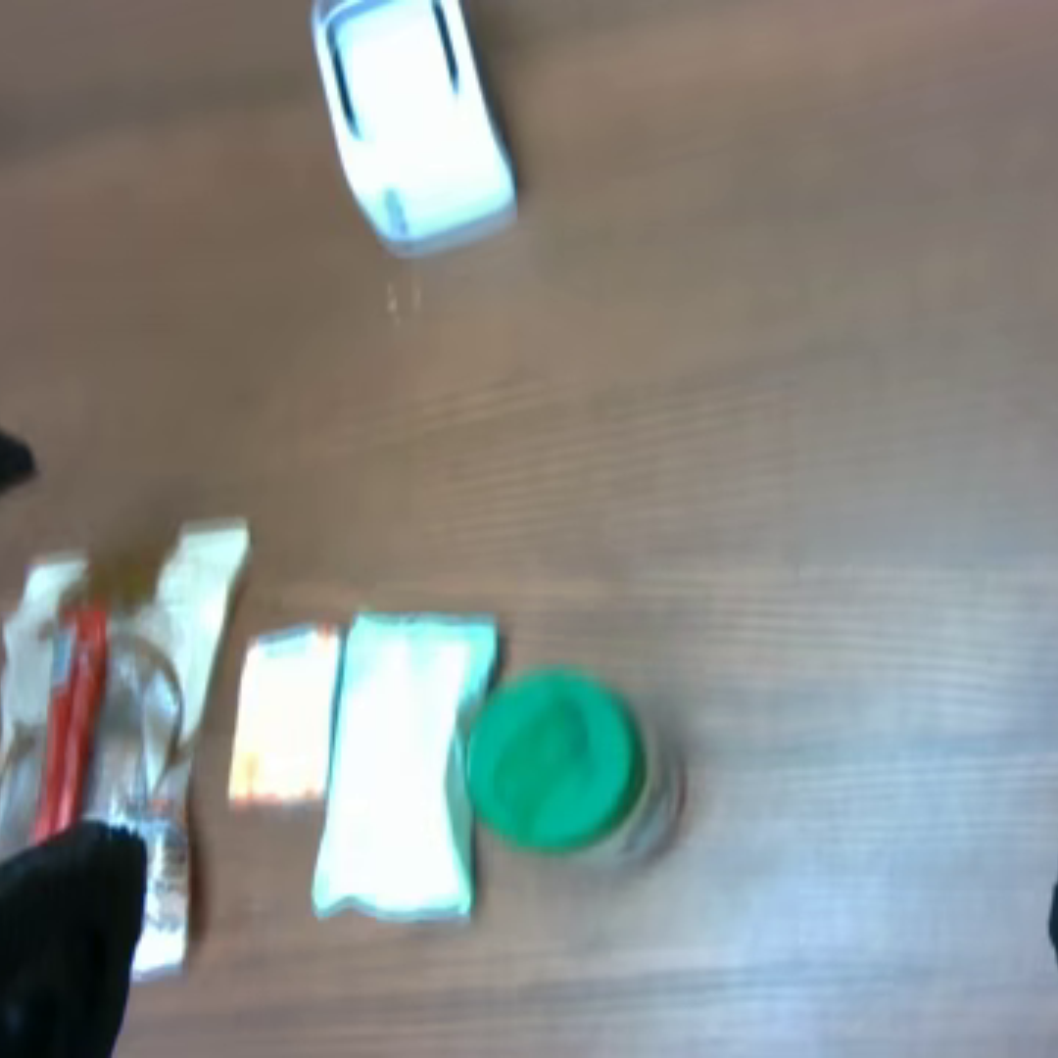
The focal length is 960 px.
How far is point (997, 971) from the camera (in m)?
0.35
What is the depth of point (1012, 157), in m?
0.48
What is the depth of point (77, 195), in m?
0.73
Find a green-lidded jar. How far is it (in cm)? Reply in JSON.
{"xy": [574, 780], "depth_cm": 34.0}
